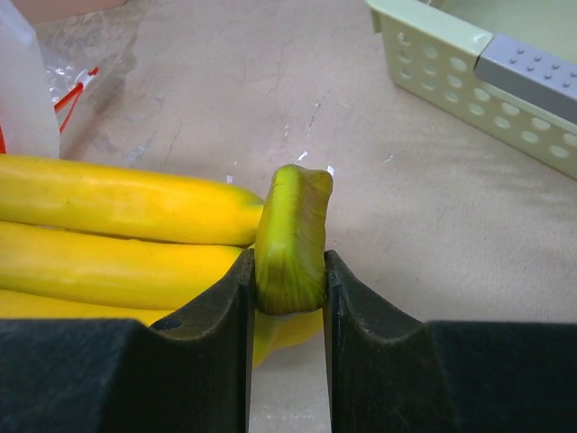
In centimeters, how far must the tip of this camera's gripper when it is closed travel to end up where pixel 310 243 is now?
3.2

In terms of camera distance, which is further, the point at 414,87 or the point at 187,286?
the point at 414,87

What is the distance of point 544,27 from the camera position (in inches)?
7.90

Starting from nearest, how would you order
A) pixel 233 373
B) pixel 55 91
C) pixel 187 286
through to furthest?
pixel 233 373 → pixel 187 286 → pixel 55 91

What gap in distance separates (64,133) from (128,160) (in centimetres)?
7.8

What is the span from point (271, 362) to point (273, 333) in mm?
81

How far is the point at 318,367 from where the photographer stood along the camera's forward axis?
206 millimetres

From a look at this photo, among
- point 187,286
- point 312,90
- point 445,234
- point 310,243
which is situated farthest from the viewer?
point 312,90

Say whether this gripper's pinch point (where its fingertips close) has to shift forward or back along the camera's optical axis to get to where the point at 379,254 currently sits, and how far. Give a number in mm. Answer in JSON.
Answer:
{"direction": "forward", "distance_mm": 58}

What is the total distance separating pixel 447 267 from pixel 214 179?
0.530 feet

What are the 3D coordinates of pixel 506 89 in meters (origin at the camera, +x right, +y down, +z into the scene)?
(0.081, -0.050, 0.134)

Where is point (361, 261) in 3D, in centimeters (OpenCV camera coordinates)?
(4.0, 2.4, 21.0)

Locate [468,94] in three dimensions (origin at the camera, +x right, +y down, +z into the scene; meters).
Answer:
(0.086, -0.063, 0.174)

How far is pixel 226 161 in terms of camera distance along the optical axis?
0.250 m

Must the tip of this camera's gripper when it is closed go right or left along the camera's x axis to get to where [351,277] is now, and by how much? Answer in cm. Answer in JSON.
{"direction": "right", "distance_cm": 1.9}

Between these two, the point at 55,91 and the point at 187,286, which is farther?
the point at 55,91

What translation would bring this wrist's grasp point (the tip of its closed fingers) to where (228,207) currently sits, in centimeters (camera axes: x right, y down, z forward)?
(-3.0, -2.2, 1.8)

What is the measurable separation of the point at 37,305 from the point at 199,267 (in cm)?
7.6

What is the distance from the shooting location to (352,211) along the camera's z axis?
217 mm

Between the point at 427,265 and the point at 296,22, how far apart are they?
19.3 centimetres

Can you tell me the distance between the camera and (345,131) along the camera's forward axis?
228mm

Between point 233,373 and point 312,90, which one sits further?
point 312,90

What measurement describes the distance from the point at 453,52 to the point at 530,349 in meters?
0.139

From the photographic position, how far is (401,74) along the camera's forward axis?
0.202 m

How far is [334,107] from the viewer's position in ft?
0.766

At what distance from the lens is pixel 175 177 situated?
175 mm

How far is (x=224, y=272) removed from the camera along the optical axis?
163 mm
